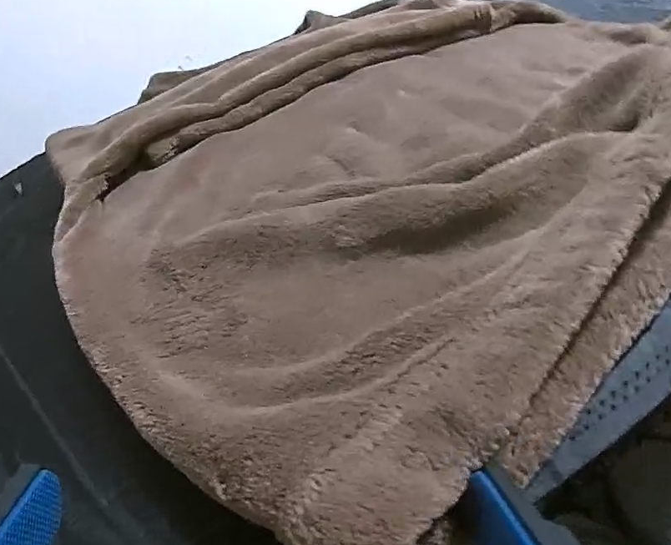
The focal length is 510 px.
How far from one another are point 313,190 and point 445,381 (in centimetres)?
15.8

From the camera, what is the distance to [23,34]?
1.34 meters

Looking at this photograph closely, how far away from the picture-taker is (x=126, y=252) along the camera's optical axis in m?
0.26

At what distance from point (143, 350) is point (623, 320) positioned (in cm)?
16.7

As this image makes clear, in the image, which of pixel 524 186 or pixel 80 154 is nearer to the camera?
pixel 524 186

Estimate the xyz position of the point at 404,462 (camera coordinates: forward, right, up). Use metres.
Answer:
(0.106, 0.016, -0.041)

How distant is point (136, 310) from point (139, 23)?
1664 mm

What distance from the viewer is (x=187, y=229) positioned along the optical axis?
26.5 cm

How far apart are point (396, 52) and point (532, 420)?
390mm

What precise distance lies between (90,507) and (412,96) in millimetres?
312

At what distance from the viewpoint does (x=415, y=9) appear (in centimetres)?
47.8

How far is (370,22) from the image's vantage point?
0.46 meters

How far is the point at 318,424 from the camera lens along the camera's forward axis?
0.12 metres

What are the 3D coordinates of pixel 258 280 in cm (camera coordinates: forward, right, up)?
(20.5, -3.1, -0.3)

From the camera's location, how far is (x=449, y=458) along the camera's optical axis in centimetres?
10.5

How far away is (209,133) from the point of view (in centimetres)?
38.3

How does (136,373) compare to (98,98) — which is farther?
(98,98)

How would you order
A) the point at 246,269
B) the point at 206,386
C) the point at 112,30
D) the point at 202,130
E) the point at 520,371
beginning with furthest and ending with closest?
the point at 112,30, the point at 202,130, the point at 246,269, the point at 206,386, the point at 520,371

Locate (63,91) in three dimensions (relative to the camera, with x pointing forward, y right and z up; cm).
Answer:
(149.8, -90.0, 64.6)

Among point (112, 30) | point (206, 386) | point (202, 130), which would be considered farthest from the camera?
point (112, 30)

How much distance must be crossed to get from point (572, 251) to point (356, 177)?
0.14m

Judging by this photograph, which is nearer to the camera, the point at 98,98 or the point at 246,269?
the point at 246,269

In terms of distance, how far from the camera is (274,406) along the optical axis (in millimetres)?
139
